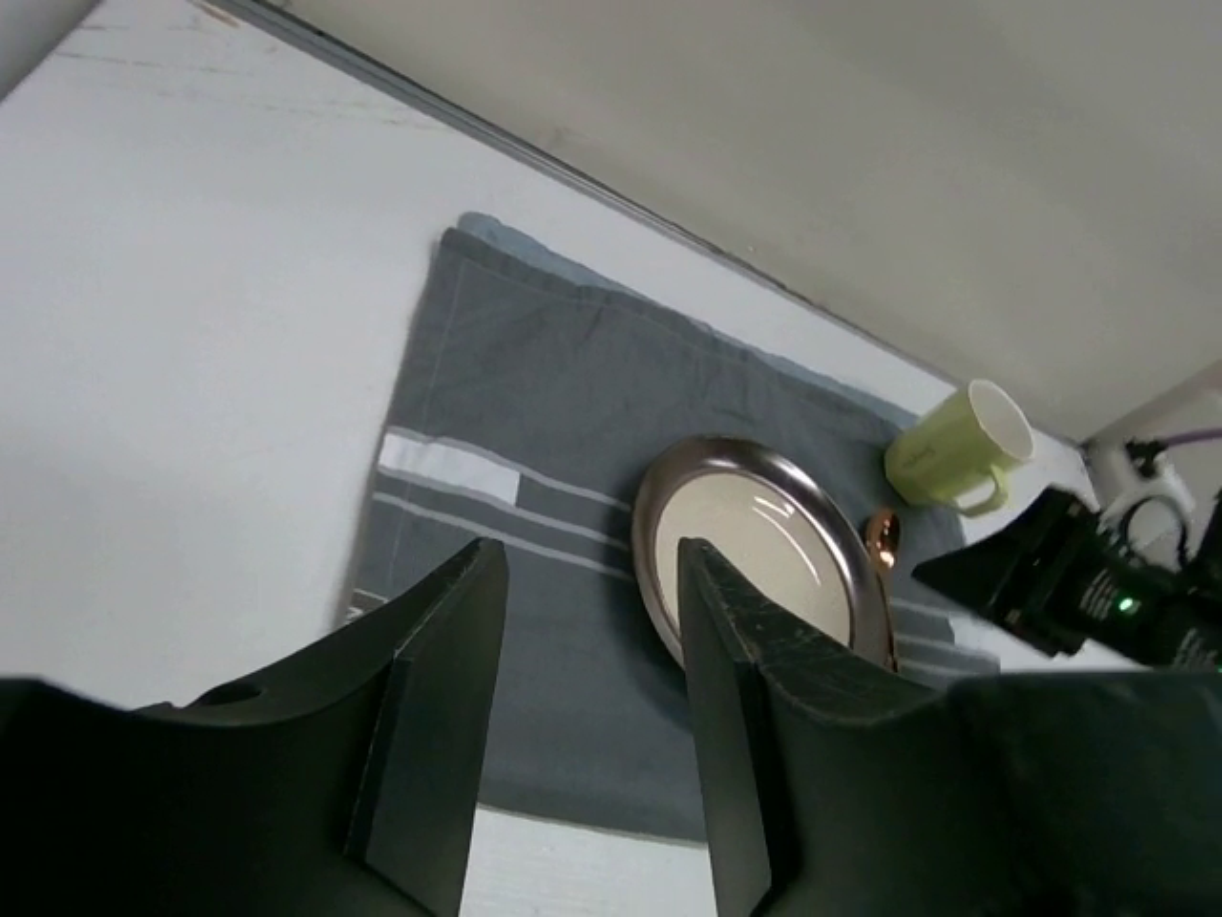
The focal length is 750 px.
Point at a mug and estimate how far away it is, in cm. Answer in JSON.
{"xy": [974, 438], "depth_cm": 61.8}
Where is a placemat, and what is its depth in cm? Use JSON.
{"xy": [545, 383], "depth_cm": 53.4}
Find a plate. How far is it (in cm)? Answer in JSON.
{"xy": [728, 491], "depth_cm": 56.6}
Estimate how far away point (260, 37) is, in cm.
57.8
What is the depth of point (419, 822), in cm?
8.6
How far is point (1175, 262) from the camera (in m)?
0.76
